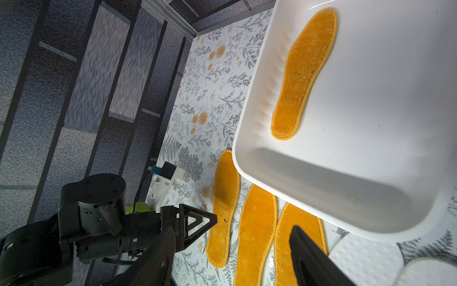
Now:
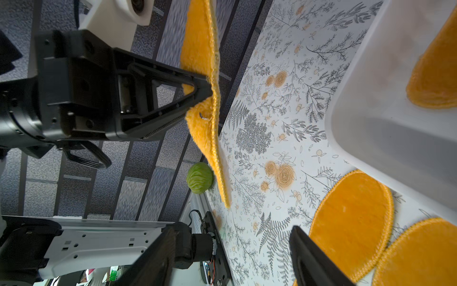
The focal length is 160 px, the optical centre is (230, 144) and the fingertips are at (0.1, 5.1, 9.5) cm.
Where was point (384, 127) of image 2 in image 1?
[264, 153]
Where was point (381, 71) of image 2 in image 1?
[257, 119]
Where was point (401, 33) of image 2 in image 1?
[261, 99]
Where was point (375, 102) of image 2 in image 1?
[258, 137]
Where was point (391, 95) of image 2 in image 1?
[264, 132]
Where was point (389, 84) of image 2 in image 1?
[262, 126]
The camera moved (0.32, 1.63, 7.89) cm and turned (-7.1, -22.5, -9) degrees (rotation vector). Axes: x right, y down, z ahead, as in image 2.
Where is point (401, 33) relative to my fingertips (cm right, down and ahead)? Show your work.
Match in image 1: (261, 99)
Lens distortion: small
With the camera's turn undone = (261, 99) rotated by (7.1, 22.5, 9) degrees = (350, 78)
Parallax in x = 350 - 401 = -51 px
Pixels from centre = 350 - 230 = 120 px
Depth = (focal length × move right - pixels from centre × move ahead) / parallax = (160 × 0.32 - 120 × 7.89) / (-51) = (51.2 - 946.8) / (-51) = -895.6 / (-51) = 17.6 cm
Right of the camera ≈ 18.9 cm
Down from the camera ≈ -11.4 cm
Offset = (right, down, depth) - fingertips = (18.9, -11.4, 17.6) - (0.1, 5.1, 9.5) = (18.8, -16.5, 8.1) cm
Is that point where the fingertips would close? no
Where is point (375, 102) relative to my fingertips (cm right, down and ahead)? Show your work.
Match in image 1: (258, 137)
Lens distortion: small
With the camera's turn undone = (258, 137) rotated by (7.1, 22.5, 9) degrees = (335, 125)
Parallax in x = 335 - 375 = -40 px
Pixels from centre = 335 - 230 = 105 px
Depth = (focal length × move right - pixels from centre × move ahead) / parallax = (160 × 0.32 - 105 × 7.89) / (-40) = (51.2 - 828.45) / (-40) = -777.25 / (-40) = 19.4 cm
Right of the camera ≈ 17.7 cm
Down from the camera ≈ -4.8 cm
Offset = (right, down, depth) - fingertips = (17.7, -4.8, 19.4) - (0.1, 5.1, 9.5) = (17.6, -9.9, 9.9) cm
Is that point where the fingertips would close? no
